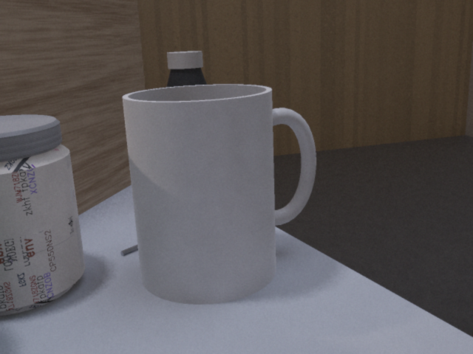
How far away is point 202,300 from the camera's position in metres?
0.282

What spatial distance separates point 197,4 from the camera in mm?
3842

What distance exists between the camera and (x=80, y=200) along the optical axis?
1.436 ft

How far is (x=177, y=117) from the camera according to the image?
0.255m

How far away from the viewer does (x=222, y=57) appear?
3992mm

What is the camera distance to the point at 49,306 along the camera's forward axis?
0.946ft

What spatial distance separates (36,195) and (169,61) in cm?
19.4

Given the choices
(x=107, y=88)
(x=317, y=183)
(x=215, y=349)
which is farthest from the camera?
(x=317, y=183)

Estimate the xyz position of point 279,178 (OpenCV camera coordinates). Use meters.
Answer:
(0.312, 0.008, 3.658)

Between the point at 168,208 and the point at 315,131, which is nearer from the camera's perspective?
the point at 168,208

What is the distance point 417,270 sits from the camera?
218.5 centimetres

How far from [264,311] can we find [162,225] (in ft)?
0.237

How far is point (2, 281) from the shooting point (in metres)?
0.270

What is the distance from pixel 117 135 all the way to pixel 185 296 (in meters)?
0.249

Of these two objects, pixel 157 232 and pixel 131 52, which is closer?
pixel 157 232

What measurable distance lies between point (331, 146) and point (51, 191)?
4285mm

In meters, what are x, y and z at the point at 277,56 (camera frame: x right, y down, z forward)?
(0.333, -0.981, 4.112)
